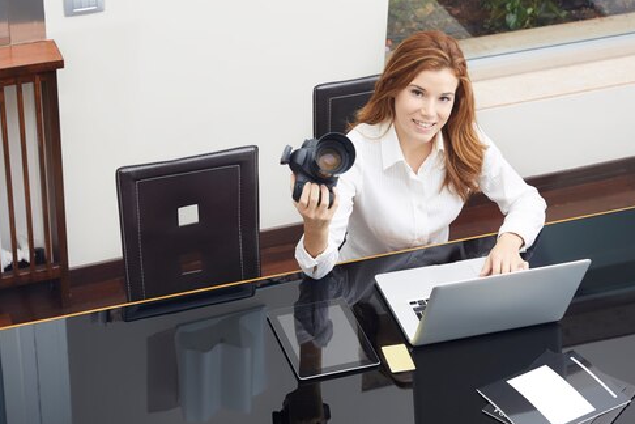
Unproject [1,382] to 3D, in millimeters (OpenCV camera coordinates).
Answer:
(-649, 351, 2414)

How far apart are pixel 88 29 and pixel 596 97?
6.56 ft

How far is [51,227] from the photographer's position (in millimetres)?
3750

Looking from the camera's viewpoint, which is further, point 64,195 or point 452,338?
point 64,195

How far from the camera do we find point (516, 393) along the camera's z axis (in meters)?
2.44

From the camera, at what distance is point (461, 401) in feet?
7.93

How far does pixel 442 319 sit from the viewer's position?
98.4 inches

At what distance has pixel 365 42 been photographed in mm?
3903

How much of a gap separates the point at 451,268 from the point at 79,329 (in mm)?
879

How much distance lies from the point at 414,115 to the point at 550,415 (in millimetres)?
788

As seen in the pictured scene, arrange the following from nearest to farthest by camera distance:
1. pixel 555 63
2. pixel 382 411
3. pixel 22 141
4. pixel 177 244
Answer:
1. pixel 382 411
2. pixel 177 244
3. pixel 22 141
4. pixel 555 63

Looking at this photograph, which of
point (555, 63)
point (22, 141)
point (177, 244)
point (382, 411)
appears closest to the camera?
point (382, 411)

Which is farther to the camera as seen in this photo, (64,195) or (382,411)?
(64,195)

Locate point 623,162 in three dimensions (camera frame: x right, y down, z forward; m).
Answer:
(1.24, -0.20, 4.70)

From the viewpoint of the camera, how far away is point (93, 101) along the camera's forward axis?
3.60m

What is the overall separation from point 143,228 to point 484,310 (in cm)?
84

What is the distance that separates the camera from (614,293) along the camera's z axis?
278 cm

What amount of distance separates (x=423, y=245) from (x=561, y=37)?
1.89 m

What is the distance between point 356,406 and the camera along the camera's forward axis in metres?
2.40

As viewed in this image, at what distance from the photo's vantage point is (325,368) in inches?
97.7

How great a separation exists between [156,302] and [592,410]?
3.25 feet

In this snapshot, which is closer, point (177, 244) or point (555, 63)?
point (177, 244)

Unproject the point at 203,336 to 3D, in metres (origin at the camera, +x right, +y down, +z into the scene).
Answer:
(-0.25, 0.27, 2.55)
